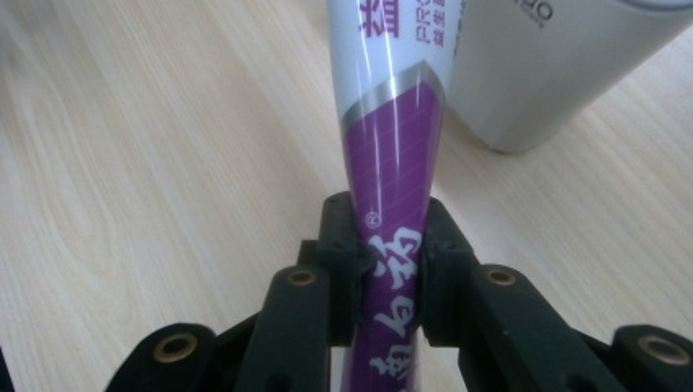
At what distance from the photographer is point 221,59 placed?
0.737 feet

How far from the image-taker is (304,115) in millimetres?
213

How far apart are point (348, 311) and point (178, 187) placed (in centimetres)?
16.5

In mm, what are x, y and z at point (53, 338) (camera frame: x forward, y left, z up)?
(190, 157, -77)

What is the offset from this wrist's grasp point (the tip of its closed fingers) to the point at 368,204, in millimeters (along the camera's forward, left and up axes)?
(-30, 4, 4)

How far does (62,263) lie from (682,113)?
361 mm

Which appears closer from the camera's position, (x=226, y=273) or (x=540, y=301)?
(x=540, y=301)

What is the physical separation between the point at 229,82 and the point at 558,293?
0.221 meters

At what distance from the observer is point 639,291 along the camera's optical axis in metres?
0.179

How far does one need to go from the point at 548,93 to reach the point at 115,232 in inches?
9.14

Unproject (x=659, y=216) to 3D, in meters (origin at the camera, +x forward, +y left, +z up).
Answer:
(0.188, -0.167, -0.011)

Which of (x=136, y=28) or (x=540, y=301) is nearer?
(x=540, y=301)

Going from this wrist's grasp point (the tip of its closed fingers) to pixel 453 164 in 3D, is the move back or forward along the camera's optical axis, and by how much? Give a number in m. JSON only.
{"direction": "forward", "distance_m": 0.088}

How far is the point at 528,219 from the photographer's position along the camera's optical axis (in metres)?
0.191

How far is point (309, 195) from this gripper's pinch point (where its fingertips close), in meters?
0.093

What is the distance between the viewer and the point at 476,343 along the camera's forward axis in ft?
0.225

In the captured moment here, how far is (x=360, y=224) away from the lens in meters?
0.084

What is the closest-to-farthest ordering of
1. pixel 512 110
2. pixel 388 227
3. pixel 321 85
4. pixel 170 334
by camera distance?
pixel 170 334, pixel 388 227, pixel 512 110, pixel 321 85

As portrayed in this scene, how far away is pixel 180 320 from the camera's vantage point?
0.617 feet

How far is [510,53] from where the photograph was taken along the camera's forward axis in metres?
0.146

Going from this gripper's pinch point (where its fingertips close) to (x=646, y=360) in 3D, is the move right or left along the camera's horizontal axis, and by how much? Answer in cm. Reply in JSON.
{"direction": "right", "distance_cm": 3.6}

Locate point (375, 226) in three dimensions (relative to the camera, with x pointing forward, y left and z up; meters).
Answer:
(0.082, -0.007, -0.007)

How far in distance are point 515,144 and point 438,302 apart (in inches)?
5.59

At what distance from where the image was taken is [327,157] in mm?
206

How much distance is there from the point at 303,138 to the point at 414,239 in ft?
0.461

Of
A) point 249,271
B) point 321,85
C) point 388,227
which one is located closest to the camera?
point 388,227
